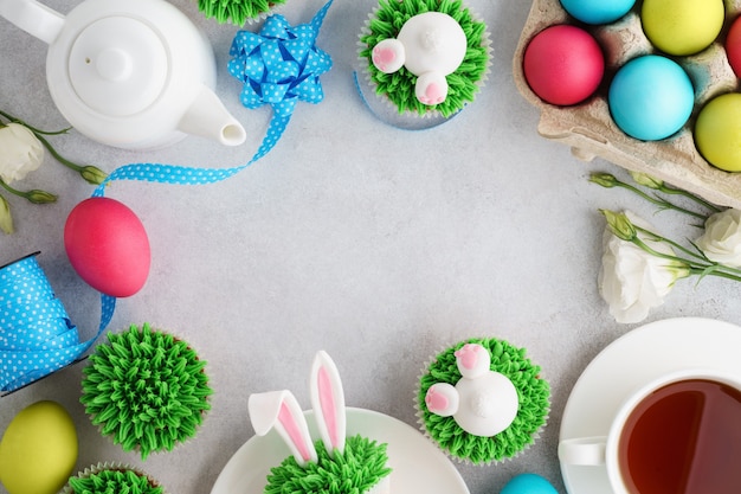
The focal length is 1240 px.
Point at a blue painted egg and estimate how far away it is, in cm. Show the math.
Location: (651, 97)
Edge pixels: (617, 124), (684, 71)
Span in the image = √((684 − 617)² + (124 − 71)²) = 85 px
Actual span ≈ 4.4 cm
Distance = focal length × actual span / span in the image = 1240 × 4.4 / 85 = 64.2 cm
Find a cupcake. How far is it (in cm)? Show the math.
Location: (146, 390)
Edge pixels: (92, 353), (197, 427)
Span in the image = √((197 − 92)² + (427 − 353)²) = 128 px
Actual span ≈ 6.9 cm
Distance = focal length × actual span / span in the image = 1240 × 6.9 / 128 = 66.8 cm
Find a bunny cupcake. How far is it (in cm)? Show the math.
Location: (482, 401)
Edge pixels: (417, 397), (549, 404)
Span in the image = √((549 − 417)² + (404 − 397)²) = 132 px
Actual span ≈ 7.1 cm
Distance = focal length × actual span / span in the image = 1240 × 7.1 / 132 = 66.7 cm
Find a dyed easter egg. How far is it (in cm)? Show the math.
Location: (108, 247)
Edge pixels: (82, 201), (134, 293)
Span in the image = √((134 − 82)² + (293 − 201)²) = 106 px
Actual span ≈ 5.6 cm
Distance = focal length × actual span / span in the image = 1240 × 5.6 / 106 = 65.5 cm
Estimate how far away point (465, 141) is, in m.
0.71
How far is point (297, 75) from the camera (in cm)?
67.8
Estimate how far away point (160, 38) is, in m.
0.63
